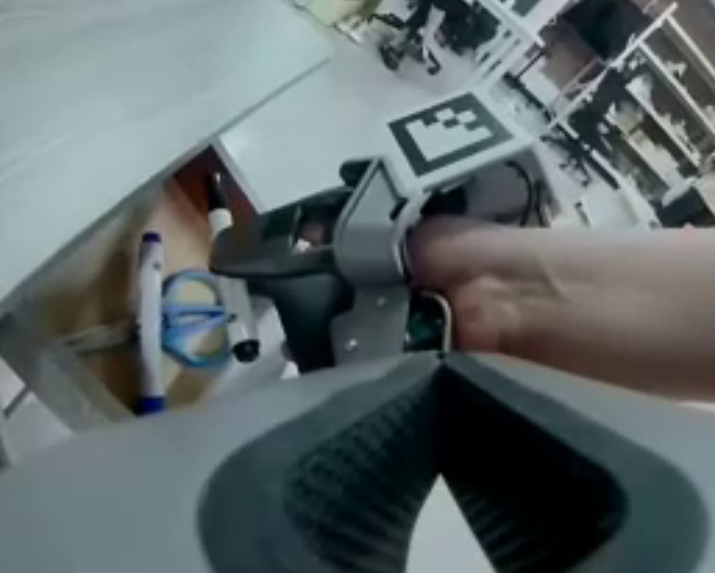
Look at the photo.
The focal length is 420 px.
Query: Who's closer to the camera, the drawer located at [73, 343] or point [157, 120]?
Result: Point [157, 120]
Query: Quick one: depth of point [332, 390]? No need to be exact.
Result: 0.10 m
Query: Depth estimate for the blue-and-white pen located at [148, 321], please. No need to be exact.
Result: 0.29 m
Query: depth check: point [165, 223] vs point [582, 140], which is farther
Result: Point [582, 140]
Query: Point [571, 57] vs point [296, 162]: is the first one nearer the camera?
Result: No
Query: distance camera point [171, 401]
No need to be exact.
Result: 0.29 m
